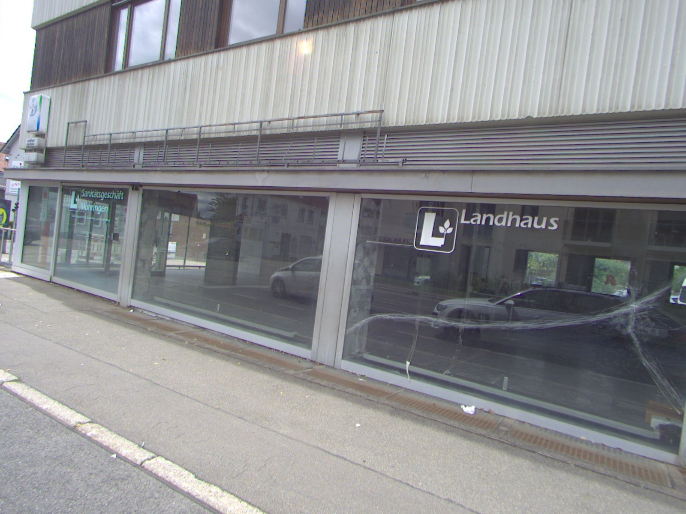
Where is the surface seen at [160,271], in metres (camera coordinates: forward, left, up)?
(13.59, 5.87, -0.46)

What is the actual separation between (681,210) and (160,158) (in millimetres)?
7709

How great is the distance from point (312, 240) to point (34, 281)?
22.9 ft

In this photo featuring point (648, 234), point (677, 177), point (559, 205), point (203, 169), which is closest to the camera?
point (677, 177)

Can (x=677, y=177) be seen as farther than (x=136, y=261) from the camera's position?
No

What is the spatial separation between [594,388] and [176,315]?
6698mm

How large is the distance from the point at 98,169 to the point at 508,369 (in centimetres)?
829

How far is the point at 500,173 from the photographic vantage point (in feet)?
14.2

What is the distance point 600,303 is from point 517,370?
8807 millimetres

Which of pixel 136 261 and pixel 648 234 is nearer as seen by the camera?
pixel 136 261

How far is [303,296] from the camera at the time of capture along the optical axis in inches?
494

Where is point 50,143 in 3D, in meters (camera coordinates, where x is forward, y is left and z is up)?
(10.05, 6.92, 2.59)

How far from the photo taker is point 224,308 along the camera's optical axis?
8.68m

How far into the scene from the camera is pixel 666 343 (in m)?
12.3

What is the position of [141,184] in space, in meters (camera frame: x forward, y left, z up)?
(7.87, 3.73, 1.29)

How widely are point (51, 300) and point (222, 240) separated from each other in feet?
18.3

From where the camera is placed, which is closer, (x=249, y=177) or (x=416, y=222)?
(x=249, y=177)

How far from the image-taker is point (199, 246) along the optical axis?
2762cm

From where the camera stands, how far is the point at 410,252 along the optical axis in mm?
17896

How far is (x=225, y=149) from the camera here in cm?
698

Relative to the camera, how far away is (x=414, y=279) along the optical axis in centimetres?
1770

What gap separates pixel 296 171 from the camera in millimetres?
5697

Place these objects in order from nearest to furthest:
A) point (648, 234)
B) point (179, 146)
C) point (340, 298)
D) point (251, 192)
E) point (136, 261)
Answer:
point (340, 298), point (251, 192), point (179, 146), point (136, 261), point (648, 234)
